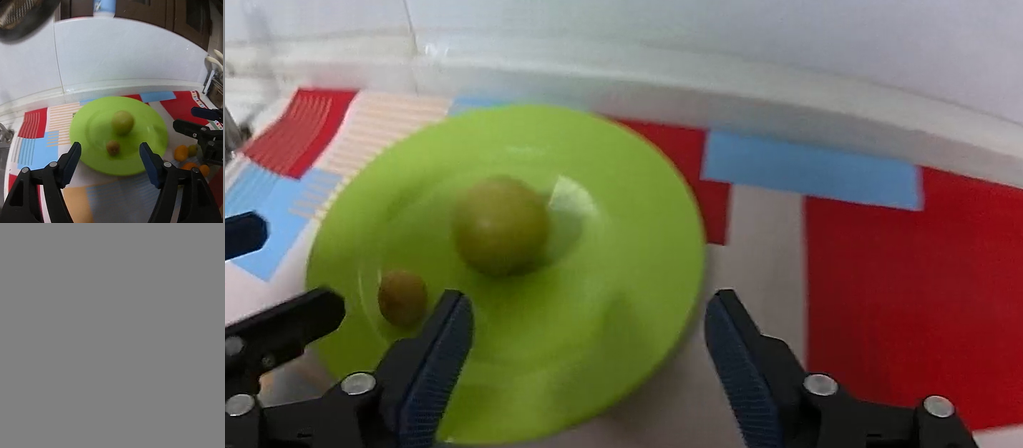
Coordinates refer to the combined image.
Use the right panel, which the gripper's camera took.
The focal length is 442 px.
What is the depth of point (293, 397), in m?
0.17
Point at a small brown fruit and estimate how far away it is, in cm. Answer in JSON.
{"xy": [402, 295], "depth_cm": 19.3}
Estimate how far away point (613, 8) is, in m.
0.27
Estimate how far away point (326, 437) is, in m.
0.06
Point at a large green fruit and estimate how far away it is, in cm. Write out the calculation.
Location: (502, 226)
Opposite edges: (501, 175), (501, 277)
Span in the image = 277 − 175 = 102 px
True span ≈ 5.2 cm
Distance from the camera = focal length × true span / span in the image = 442 × 5.2 / 102 = 22.5 cm
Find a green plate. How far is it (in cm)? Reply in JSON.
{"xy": [626, 315], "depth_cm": 19.6}
